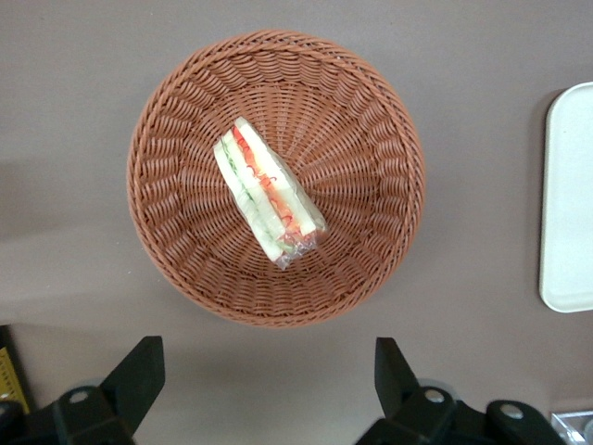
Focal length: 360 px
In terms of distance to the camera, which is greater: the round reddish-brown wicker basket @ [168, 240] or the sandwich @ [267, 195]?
Farther: the round reddish-brown wicker basket
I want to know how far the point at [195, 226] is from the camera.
Maybe 40.5 cm.
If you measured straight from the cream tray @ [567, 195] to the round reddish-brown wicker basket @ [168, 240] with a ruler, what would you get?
Roughly 44.8 cm in a straight line.
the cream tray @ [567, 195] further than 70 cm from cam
No.
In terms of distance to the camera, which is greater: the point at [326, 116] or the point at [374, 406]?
the point at [374, 406]
